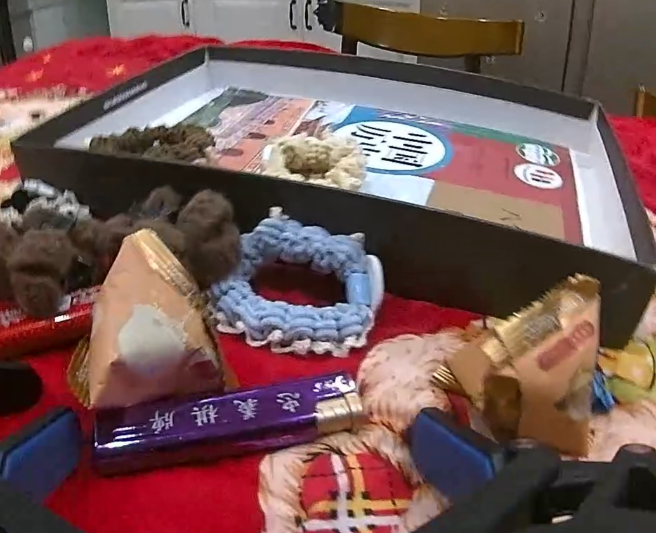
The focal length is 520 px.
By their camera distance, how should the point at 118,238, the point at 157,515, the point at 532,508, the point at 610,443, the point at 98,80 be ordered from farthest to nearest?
1. the point at 98,80
2. the point at 118,238
3. the point at 610,443
4. the point at 157,515
5. the point at 532,508

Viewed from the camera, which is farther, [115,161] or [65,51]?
[65,51]

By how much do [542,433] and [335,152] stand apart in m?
0.179

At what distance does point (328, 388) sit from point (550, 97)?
29.3cm

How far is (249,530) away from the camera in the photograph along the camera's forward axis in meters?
0.126

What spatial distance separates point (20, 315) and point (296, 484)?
0.122 meters

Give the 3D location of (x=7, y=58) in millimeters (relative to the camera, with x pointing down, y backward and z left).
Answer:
(-836, -1649, 1214)

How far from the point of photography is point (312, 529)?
0.126 metres

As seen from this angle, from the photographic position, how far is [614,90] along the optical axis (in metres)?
1.161

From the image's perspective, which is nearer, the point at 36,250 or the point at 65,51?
the point at 36,250

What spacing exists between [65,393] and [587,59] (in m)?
1.381

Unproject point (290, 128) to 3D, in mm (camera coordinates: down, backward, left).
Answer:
(-92, -343, 24)

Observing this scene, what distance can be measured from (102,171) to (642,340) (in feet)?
0.847

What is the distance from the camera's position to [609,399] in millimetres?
167

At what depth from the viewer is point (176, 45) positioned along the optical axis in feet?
1.837

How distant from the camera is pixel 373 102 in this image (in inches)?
14.93

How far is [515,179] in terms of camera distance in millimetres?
295

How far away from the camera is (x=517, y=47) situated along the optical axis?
3.002ft

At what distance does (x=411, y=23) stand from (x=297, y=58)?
0.749 metres

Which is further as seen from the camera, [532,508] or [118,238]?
[118,238]

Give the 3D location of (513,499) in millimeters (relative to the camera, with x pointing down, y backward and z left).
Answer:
(36, -73, -30)

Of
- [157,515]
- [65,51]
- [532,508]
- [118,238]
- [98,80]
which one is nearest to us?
[532,508]

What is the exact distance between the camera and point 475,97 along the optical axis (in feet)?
1.181
